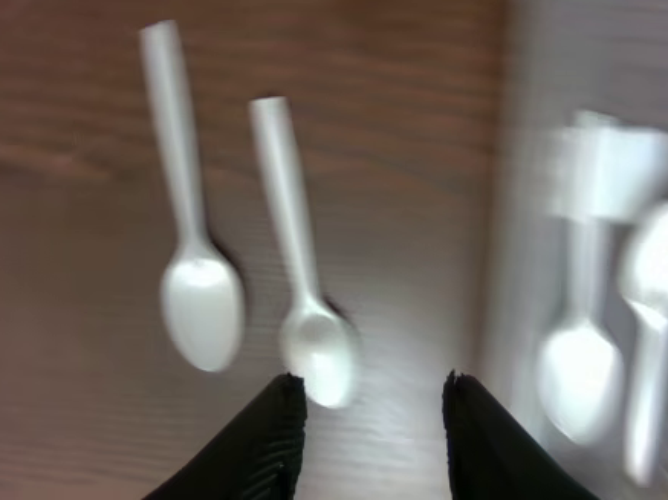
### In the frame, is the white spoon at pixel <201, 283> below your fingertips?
no

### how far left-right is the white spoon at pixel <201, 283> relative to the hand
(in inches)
left by 3.4

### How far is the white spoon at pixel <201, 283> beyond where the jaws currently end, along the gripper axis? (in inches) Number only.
5.8

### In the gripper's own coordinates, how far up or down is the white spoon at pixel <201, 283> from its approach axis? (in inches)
down by 2.7

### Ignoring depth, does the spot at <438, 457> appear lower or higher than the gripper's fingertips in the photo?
lower

